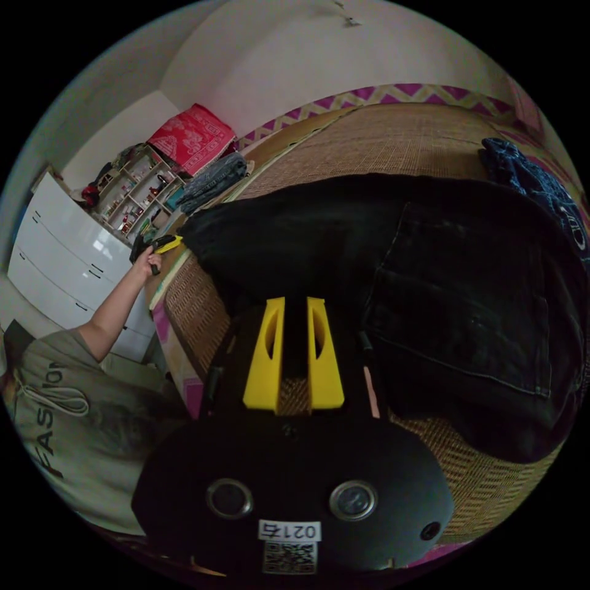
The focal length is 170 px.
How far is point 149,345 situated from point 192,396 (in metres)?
3.154

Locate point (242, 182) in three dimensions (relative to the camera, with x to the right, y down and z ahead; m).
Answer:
(-0.240, -0.523, 0.656)

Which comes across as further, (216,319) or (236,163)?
(236,163)

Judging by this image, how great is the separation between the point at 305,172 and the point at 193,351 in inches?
21.49

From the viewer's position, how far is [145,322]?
6.958ft

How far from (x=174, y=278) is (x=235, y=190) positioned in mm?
452

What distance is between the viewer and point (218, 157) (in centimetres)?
194.6

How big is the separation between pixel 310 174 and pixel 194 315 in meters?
0.474

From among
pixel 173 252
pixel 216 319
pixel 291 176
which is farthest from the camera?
pixel 173 252

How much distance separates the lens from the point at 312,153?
0.515 meters

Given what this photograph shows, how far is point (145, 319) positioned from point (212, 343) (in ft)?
9.407

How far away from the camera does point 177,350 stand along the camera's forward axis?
33.5 cm

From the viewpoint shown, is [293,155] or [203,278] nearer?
[203,278]

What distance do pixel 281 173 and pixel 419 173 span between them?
445mm

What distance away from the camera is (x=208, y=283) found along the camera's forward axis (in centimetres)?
38.9

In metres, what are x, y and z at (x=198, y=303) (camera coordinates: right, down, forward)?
(-0.229, 0.008, 0.371)

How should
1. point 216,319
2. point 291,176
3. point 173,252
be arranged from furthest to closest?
point 173,252 → point 291,176 → point 216,319

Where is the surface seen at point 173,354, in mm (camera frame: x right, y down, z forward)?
(-289, 128, 341)

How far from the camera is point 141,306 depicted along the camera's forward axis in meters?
1.979

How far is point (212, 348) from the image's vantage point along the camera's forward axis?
281mm

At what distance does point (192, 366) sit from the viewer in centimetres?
28.6

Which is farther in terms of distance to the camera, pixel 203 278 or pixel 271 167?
pixel 271 167

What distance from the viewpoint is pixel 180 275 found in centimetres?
50.7
